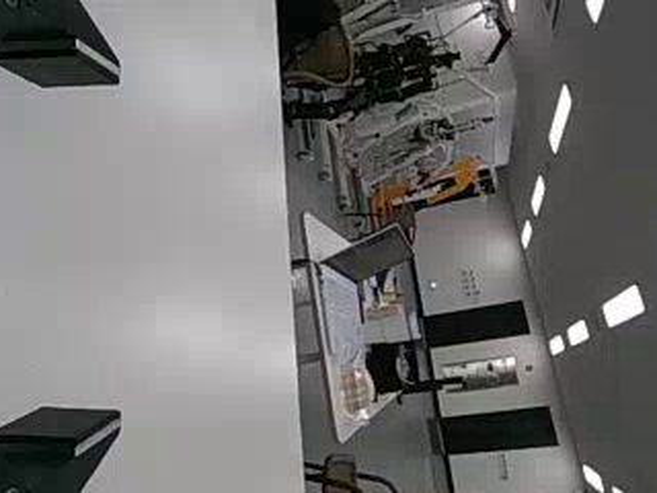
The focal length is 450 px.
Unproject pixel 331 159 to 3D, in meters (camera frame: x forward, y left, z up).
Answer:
(4.714, -0.033, 0.922)

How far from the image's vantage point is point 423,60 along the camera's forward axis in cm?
305.1

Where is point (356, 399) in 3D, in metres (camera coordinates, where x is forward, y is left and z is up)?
(1.160, -0.072, -0.399)

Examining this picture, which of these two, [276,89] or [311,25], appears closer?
[276,89]

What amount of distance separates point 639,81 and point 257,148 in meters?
4.01

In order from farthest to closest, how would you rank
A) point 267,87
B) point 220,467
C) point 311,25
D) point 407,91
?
point 407,91, point 311,25, point 267,87, point 220,467

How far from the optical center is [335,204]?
181.79 inches

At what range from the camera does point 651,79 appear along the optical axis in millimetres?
3305

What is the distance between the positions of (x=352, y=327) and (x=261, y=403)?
87.5 cm

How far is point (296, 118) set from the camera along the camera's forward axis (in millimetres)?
3560

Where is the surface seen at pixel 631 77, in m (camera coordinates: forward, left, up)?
(3.605, -2.500, 1.400)

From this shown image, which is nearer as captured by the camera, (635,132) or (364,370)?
(364,370)

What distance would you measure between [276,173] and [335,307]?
0.61 m

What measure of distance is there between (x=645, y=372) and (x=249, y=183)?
534.5 centimetres

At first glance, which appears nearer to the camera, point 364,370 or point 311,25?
point 364,370

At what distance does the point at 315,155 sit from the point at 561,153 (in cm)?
366.0

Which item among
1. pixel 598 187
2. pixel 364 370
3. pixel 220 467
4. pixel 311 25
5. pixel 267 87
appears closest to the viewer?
pixel 220 467

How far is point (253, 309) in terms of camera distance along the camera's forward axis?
0.55 metres

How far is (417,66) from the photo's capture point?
3.13 meters

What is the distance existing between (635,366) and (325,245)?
16.436 ft

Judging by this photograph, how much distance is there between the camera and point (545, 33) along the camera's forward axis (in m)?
5.36

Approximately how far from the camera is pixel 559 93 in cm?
540.3

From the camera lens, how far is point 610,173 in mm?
4446
